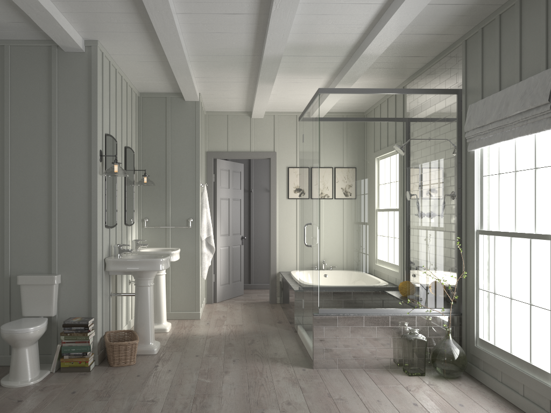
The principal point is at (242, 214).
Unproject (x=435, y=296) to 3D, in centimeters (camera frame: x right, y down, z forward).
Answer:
(164, 70, 403)

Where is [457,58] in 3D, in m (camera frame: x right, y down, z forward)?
(1.85, -1.33, 4.09)

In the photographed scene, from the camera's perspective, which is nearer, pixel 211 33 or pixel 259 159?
pixel 211 33

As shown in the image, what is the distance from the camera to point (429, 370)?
3.94 metres

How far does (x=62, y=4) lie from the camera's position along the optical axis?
336 cm

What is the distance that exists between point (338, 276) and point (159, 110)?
10.3 feet

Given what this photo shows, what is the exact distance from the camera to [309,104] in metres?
4.48

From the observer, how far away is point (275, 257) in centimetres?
687

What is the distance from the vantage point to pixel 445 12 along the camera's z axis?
3.49m

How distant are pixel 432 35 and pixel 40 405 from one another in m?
4.11

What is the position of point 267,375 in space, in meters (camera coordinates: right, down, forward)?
(0.20, 1.30, 3.83)

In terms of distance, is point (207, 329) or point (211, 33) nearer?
point (211, 33)

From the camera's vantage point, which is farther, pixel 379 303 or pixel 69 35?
pixel 379 303

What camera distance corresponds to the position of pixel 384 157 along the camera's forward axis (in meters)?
4.03

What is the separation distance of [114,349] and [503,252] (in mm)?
3129

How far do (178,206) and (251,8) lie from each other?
9.56 feet

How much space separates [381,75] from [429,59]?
1.98 feet

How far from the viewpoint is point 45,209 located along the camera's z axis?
4.06 metres

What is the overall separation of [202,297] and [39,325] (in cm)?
290

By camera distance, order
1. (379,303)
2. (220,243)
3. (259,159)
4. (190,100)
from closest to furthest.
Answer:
(379,303), (190,100), (220,243), (259,159)

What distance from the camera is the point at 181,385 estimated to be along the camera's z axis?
3.60 meters

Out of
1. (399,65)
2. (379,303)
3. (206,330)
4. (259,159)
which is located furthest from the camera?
(259,159)

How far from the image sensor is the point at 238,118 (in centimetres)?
689
